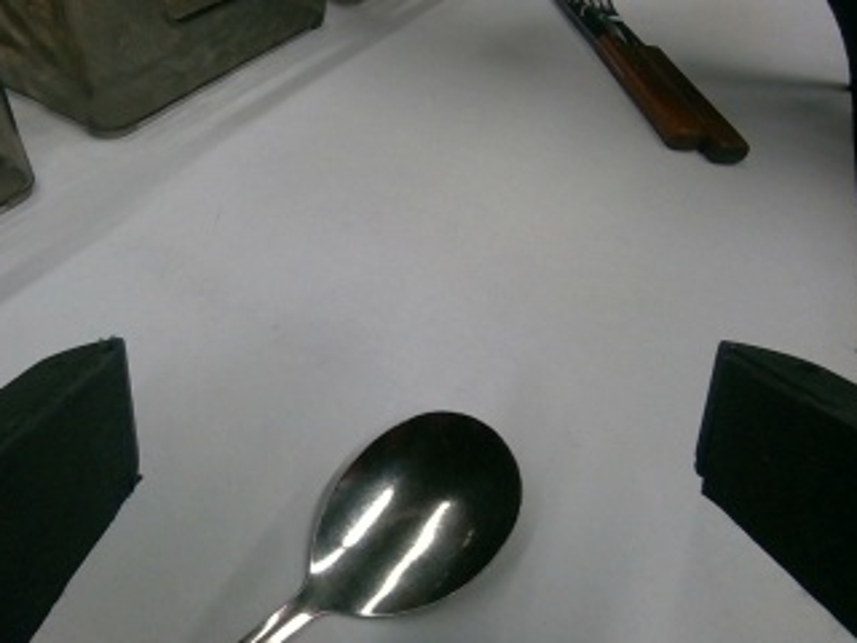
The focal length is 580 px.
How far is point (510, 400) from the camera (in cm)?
16.6
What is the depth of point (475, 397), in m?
0.165
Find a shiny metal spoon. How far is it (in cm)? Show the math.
Pixel: (424, 496)
Opposite edges: (327, 496), (431, 600)
Size in pixels = sqrt((431 - 327)**2 + (600 - 496)**2) = 147 px
Real size ~ 3.2 cm
Depth = focal length * real size / size in pixels = 580 * 3.2 / 147 = 12.6 cm
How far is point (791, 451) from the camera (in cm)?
6.7
